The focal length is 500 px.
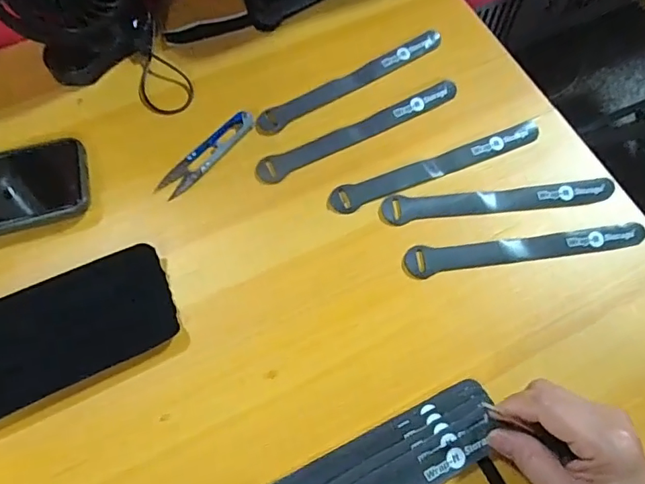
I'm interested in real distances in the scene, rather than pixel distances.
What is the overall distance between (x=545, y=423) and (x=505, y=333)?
0.317 feet

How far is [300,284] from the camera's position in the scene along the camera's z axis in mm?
384

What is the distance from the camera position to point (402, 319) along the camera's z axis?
377mm

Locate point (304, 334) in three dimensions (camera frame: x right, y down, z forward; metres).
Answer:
(-0.013, 0.069, 0.371)

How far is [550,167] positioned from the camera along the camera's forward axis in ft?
1.40

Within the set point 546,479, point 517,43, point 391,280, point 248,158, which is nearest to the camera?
point 546,479

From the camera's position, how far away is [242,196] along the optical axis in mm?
419

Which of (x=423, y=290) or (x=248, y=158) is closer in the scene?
(x=423, y=290)

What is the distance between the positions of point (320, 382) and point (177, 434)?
10.5 cm

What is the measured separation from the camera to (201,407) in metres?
0.35

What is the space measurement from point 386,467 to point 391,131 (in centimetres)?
27.6

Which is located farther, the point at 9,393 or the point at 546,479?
the point at 9,393

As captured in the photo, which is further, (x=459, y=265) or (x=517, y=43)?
(x=517, y=43)

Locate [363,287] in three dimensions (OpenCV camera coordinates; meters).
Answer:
(0.032, 0.035, 0.384)

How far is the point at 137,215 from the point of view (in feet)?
1.36

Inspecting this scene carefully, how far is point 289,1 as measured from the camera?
0.48 metres

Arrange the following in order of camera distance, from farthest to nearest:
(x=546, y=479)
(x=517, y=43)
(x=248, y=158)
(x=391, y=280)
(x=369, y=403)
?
(x=517, y=43), (x=248, y=158), (x=391, y=280), (x=369, y=403), (x=546, y=479)

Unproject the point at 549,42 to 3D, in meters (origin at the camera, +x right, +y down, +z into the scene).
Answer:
(0.522, -0.460, 1.121)

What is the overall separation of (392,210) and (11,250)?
304 mm

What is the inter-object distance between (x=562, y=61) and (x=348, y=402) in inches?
42.75

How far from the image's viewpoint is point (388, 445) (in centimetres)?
33.8

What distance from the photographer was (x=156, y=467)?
1.112ft

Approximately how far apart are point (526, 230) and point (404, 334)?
134mm
